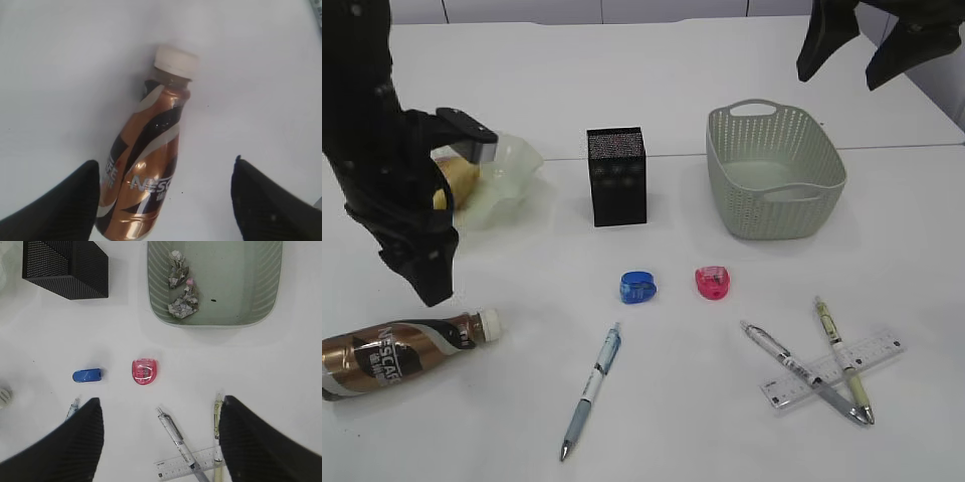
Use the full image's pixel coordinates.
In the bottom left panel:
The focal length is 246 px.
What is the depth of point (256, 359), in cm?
36.3
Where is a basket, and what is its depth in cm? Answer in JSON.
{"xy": [265, 291], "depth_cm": 32.4}
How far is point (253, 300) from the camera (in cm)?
35.8
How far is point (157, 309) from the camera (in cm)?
32.5
